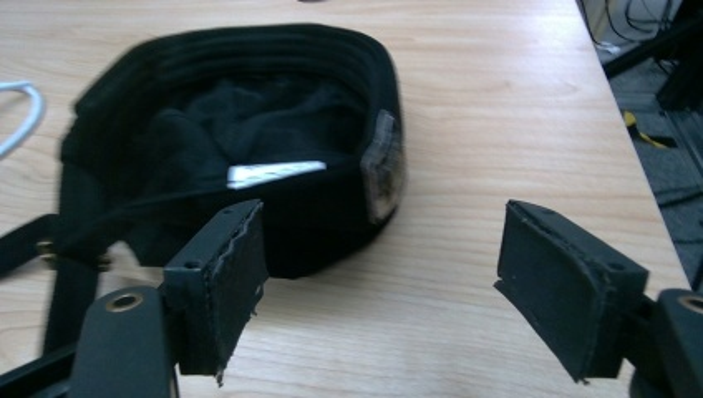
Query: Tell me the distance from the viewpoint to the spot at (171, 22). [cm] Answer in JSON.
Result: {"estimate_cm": 37.0}
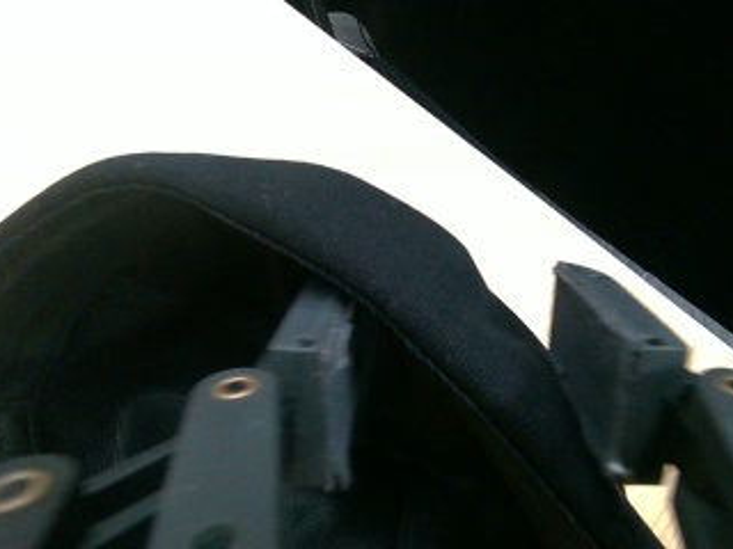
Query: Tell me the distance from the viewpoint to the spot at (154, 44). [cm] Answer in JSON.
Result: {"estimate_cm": 32.8}
